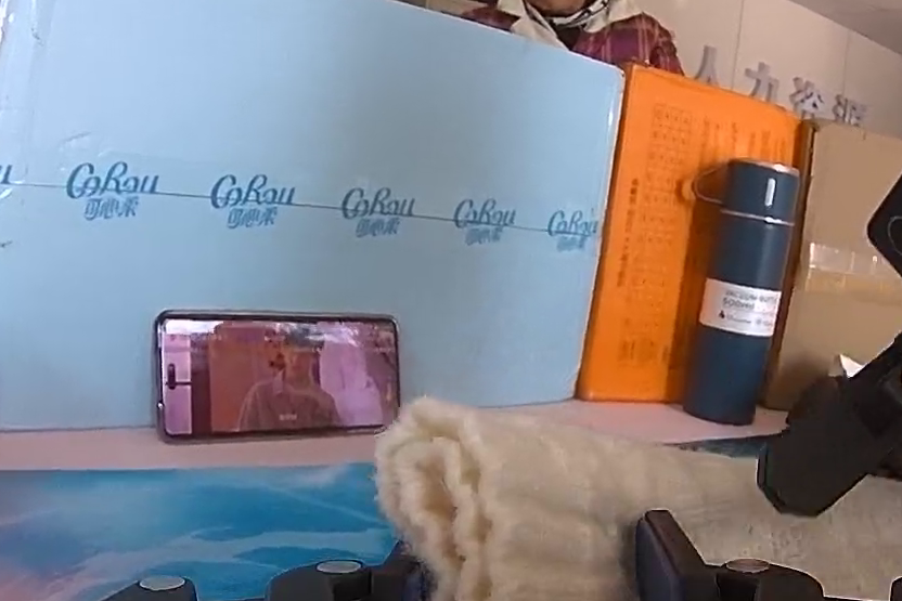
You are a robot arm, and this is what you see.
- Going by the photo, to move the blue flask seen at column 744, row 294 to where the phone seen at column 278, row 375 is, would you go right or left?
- Left
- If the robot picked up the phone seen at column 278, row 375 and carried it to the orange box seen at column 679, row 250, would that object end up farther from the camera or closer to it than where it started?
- Farther
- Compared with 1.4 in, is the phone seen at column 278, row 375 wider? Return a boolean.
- True
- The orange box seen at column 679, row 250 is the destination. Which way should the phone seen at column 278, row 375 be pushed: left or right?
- Right
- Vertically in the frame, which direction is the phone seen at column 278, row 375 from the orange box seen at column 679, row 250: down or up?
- Down
